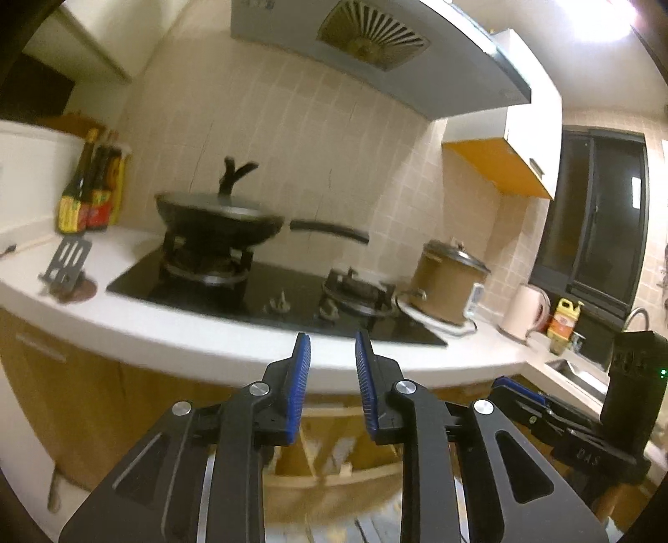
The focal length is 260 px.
Prompt: How far away does the brown rice cooker sit from the point where this was shot? No need to be exact.
Response: 768 mm

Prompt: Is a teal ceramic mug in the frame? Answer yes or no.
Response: no

Prompt: Give a pixel on a kettle, and its distance along the optical axis in mm.
Response: (524,311), 847 mm

Prompt: Can you see a black gas hob? Answer yes or no.
Response: yes

